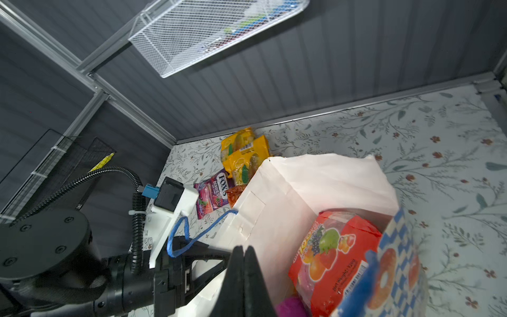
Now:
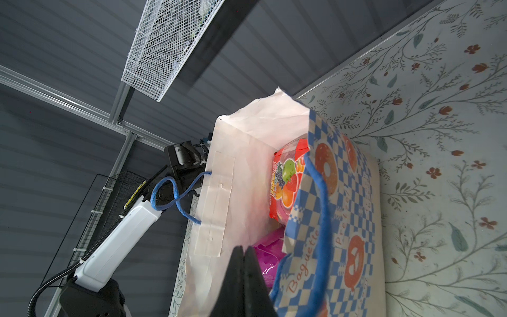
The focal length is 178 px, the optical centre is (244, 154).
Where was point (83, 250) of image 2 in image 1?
[11, 218]
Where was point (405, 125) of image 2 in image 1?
hidden
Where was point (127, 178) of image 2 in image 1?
[87, 143]
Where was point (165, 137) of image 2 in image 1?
[141, 107]
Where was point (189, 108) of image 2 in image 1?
[184, 90]
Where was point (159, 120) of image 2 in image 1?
[143, 88]
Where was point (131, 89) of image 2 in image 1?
[125, 46]
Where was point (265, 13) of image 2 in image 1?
[297, 38]
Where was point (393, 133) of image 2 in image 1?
hidden
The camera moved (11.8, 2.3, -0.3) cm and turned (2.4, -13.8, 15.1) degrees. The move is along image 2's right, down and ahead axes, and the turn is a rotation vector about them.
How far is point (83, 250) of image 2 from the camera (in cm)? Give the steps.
Same point in image 1: (11, 218)
Lens distortion: small, but non-square pixels can throw off triangulation
Depth by eye ≈ 63.4 cm
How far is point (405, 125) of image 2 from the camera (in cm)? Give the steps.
Same point in image 1: hidden, so can't triangulate
Depth by eye ≈ 33.9 cm
